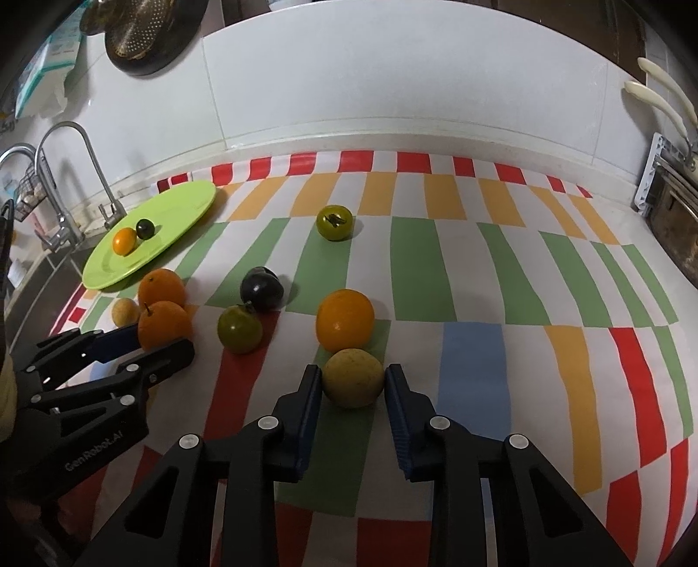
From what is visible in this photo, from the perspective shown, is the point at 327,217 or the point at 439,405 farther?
the point at 327,217

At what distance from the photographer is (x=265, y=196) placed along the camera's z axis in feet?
0.946

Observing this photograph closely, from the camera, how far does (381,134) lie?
11.82 inches

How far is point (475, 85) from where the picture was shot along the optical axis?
0.234m

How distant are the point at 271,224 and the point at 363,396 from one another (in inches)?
7.60

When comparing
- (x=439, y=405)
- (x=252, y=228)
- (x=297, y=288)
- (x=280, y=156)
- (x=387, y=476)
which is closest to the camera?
(x=387, y=476)

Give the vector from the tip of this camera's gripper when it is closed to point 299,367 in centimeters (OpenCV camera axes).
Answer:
(-3.0, 0.0, 1.3)

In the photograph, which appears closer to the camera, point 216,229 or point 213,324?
point 213,324

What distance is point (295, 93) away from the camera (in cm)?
27.5

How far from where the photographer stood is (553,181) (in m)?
0.275

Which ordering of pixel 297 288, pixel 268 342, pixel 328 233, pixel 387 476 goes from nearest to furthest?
pixel 387 476, pixel 268 342, pixel 297 288, pixel 328 233

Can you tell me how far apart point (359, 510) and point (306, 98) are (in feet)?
1.351

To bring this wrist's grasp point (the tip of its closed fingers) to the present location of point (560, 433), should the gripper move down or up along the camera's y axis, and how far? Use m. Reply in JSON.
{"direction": "down", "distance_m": 0.034}

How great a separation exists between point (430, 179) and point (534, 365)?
0.239 metres

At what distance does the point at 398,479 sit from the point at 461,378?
6.1cm

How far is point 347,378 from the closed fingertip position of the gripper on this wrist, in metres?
0.022

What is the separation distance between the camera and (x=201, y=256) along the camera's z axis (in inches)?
8.74

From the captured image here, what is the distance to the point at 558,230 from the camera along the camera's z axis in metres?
0.210

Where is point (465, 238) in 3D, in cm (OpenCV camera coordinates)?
(9.3, -5.1, 20.6)

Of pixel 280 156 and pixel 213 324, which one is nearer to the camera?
pixel 213 324

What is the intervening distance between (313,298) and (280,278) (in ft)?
0.112

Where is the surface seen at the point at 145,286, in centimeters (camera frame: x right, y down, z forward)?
(-15.3, -1.0, 15.5)

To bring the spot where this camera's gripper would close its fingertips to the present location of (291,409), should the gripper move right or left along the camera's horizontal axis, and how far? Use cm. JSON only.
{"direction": "left", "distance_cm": 2.3}

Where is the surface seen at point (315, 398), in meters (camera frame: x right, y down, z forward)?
(-0.015, 0.039, 0.101)

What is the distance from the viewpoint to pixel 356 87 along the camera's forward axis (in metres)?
0.264

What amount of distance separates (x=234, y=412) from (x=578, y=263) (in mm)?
288

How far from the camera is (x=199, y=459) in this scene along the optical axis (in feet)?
0.185
